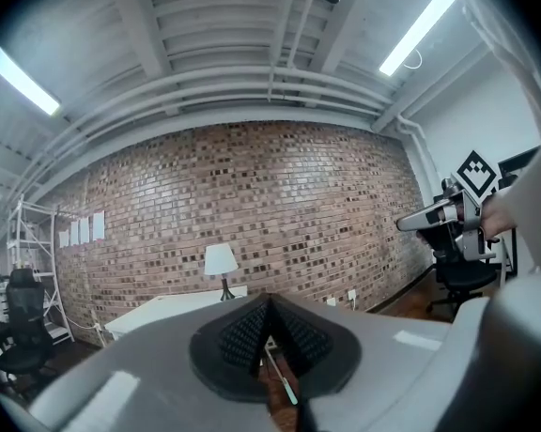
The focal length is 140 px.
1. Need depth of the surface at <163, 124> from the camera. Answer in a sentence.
The camera is 1.23 m from the surface at <163, 124>.
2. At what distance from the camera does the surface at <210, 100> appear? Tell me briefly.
Approximately 1.13 m.
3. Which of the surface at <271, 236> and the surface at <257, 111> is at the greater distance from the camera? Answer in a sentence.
The surface at <257, 111> is further away.
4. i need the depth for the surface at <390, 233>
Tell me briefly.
1.47 m, roughly.
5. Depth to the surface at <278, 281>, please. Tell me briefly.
1.13 m, roughly.
